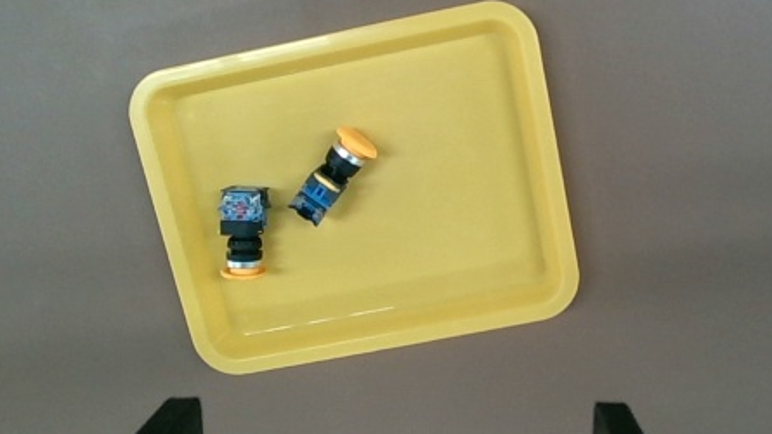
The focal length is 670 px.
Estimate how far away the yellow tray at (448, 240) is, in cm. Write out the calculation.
Actual span ≈ 33.1 cm
Opposite edges: (161, 231), (556, 152)
Span in the image = √((556 - 161)² + (231 - 152)²) = 403 px
Depth = focal length × actual span / span in the image = 670 × 33.1 / 403 = 55.0 cm
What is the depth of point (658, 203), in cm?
56.9
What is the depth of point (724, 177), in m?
0.563
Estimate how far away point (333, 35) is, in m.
0.523
